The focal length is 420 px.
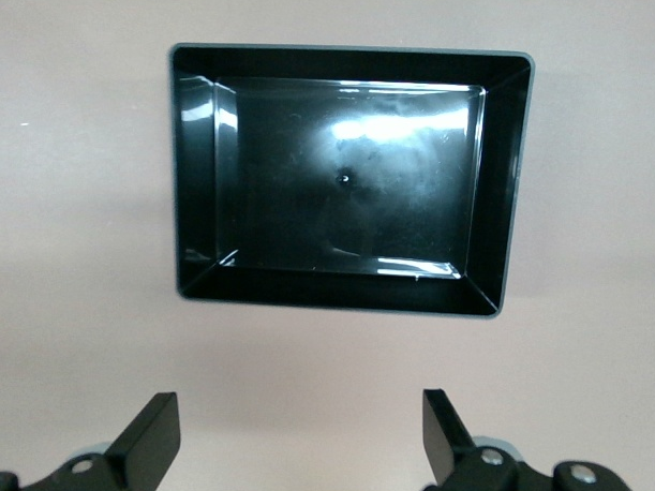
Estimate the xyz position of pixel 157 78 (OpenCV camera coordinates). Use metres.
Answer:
(-0.193, -0.189, 0.469)

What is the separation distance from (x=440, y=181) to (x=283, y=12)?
0.251 m

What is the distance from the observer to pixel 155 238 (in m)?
0.511

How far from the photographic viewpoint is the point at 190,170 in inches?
16.81

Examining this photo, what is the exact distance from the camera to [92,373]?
1.833 feet

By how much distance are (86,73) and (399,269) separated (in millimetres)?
428

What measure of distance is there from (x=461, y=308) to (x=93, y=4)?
51.4cm

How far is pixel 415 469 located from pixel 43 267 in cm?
55.5

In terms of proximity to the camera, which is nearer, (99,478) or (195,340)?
(99,478)

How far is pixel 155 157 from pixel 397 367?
390 millimetres

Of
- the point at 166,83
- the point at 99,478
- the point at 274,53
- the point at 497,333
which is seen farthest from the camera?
the point at 497,333

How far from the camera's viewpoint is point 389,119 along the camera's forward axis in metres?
0.459

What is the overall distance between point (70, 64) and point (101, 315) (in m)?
0.306

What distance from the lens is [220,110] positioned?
47.2 cm

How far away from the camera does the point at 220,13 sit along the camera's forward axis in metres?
0.450

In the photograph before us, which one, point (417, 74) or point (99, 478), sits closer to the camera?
point (99, 478)

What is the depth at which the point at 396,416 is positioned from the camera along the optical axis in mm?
537

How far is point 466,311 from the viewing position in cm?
40.5

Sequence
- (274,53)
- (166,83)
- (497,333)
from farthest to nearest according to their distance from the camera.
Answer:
1. (497,333)
2. (166,83)
3. (274,53)

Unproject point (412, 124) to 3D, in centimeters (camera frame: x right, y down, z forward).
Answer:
(9.4, -13.3, 45.8)

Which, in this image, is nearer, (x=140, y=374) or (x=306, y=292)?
(x=306, y=292)

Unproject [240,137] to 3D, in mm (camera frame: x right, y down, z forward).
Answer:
(-100, -124, 477)

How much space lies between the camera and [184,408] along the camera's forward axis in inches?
21.96
